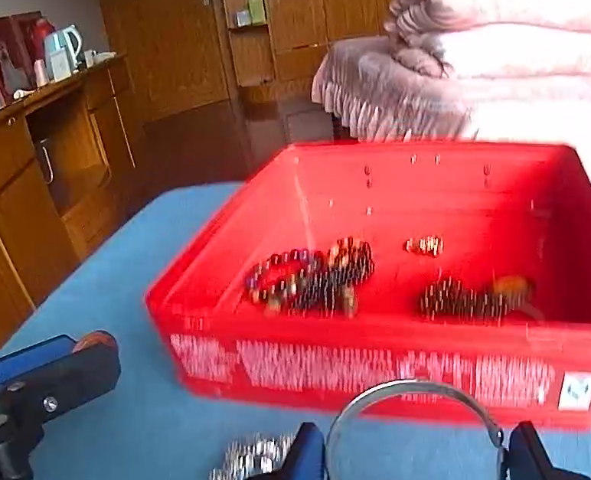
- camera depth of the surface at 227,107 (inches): 149
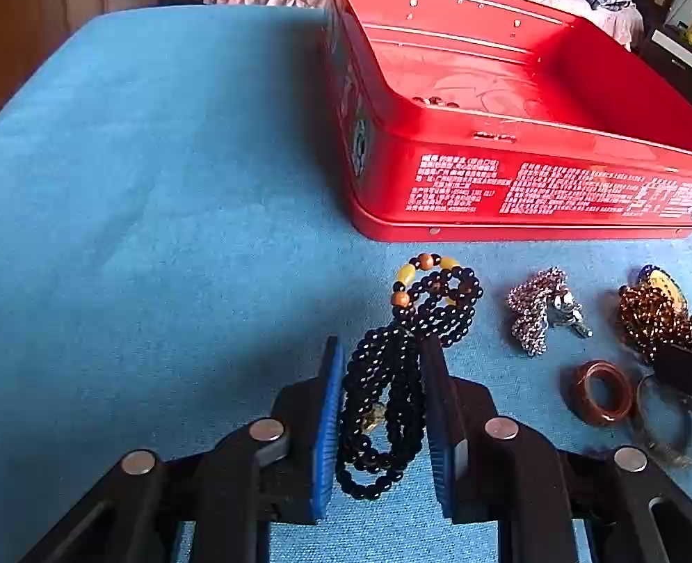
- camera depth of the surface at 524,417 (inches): 6
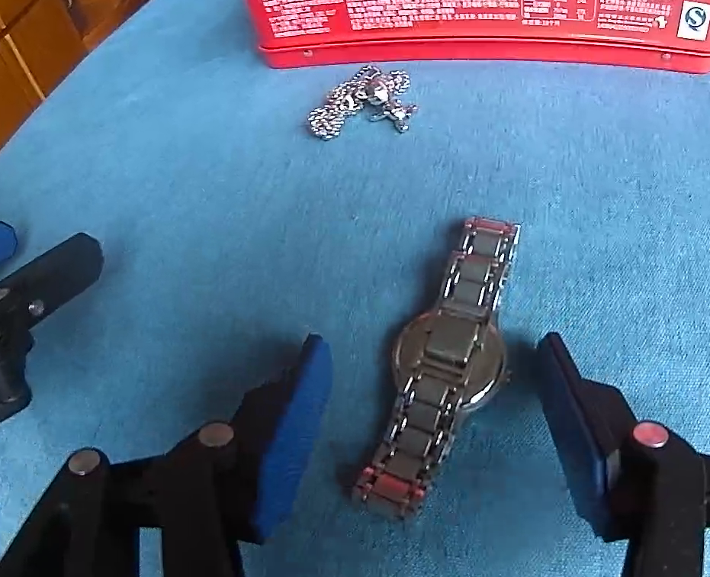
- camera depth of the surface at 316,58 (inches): 9
